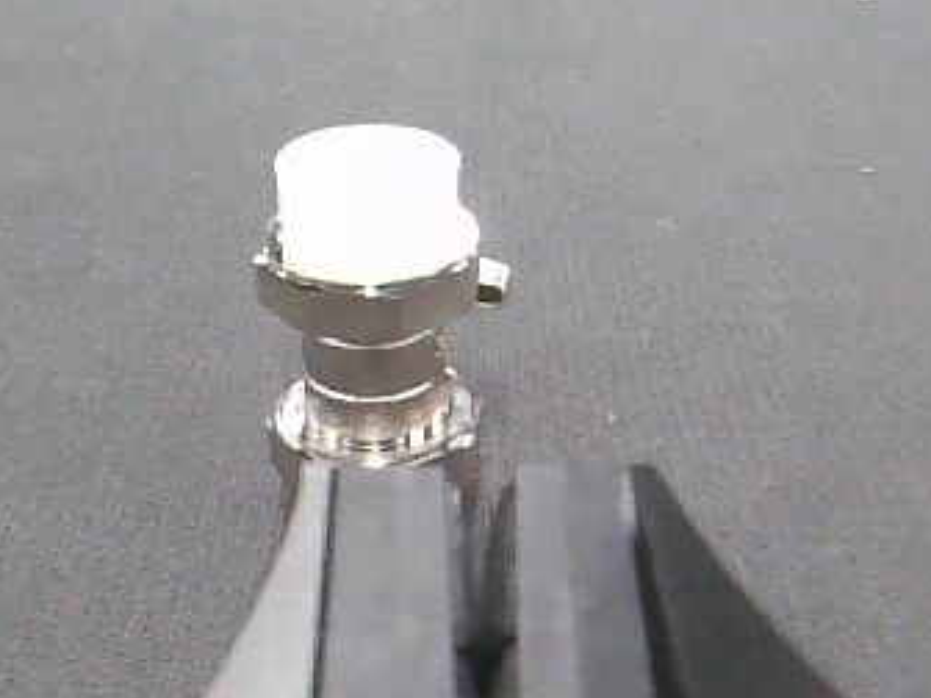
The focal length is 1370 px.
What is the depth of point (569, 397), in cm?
39.6
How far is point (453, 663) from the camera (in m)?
0.09
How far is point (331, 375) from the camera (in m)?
0.30
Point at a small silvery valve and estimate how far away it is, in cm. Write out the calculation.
Location: (372, 264)
Edges: (262, 296), (469, 309)
Apparent size = sqrt((469 - 262)**2 + (309 - 296)**2) = 207 px
Actual size ~ 4.5 cm
Depth = focal length * actual size / apparent size = 1370 * 4.5 / 207 = 29.8 cm
